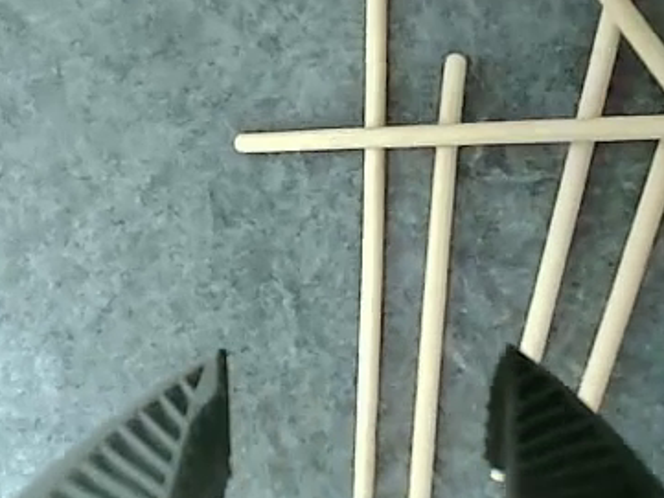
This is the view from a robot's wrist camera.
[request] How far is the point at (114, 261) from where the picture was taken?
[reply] 255 millimetres
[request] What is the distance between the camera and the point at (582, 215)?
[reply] 215 millimetres
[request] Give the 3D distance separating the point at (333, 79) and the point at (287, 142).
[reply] 22 millimetres
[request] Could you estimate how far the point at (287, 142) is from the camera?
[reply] 238 millimetres
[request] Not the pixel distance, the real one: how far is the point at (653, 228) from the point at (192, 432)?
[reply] 142 millimetres
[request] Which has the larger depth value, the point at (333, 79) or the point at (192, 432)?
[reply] the point at (333, 79)
